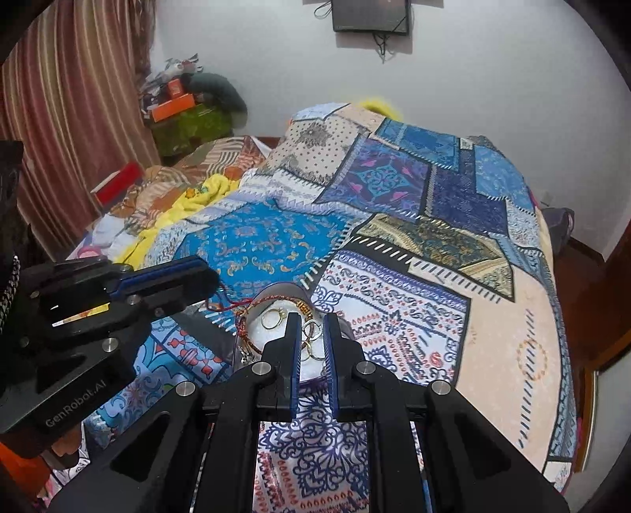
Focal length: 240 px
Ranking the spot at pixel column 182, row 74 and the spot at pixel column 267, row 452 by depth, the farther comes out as the spot at pixel column 182, row 74.
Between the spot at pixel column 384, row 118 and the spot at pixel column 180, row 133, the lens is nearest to the spot at pixel column 384, row 118.
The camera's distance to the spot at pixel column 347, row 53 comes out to 96.6 centimetres.
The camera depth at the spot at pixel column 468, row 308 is 22.6 centimetres.
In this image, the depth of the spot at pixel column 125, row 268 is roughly 10.9 centimetres.
